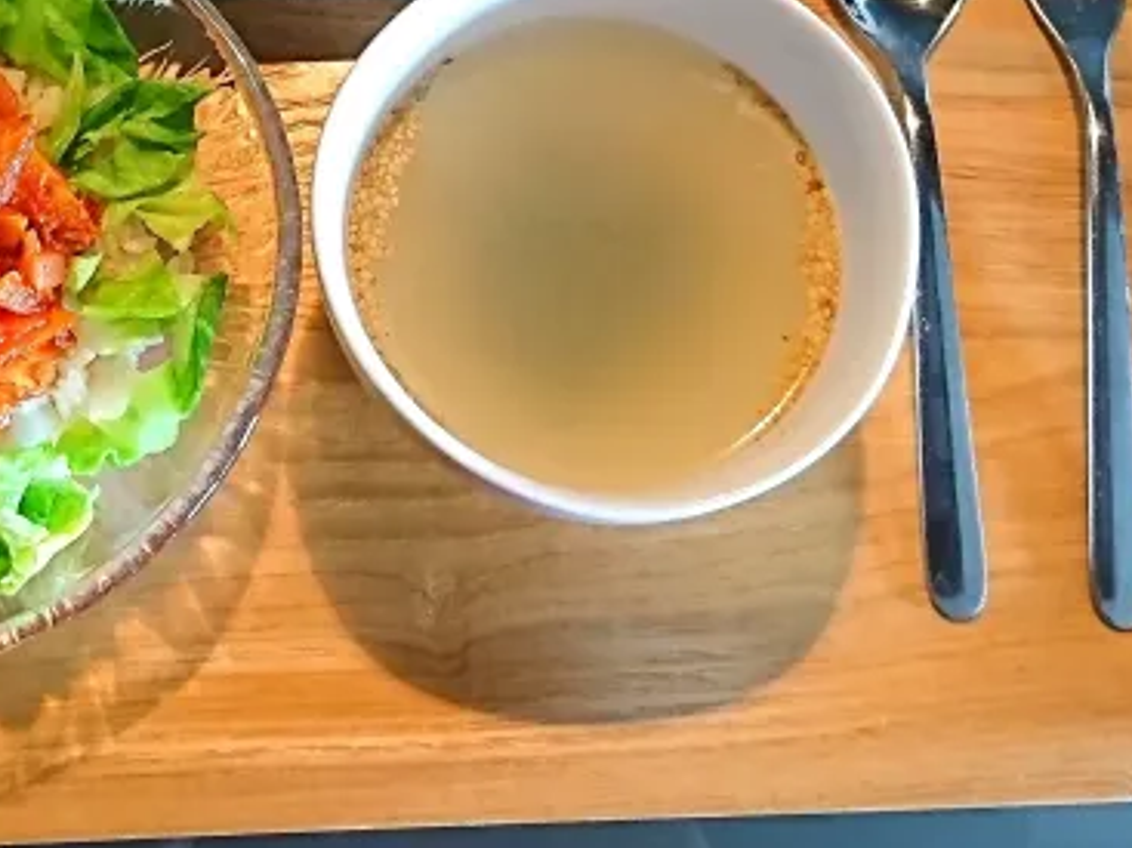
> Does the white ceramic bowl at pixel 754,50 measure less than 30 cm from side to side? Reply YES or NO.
YES.
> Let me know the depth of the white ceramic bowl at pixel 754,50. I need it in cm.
46.9
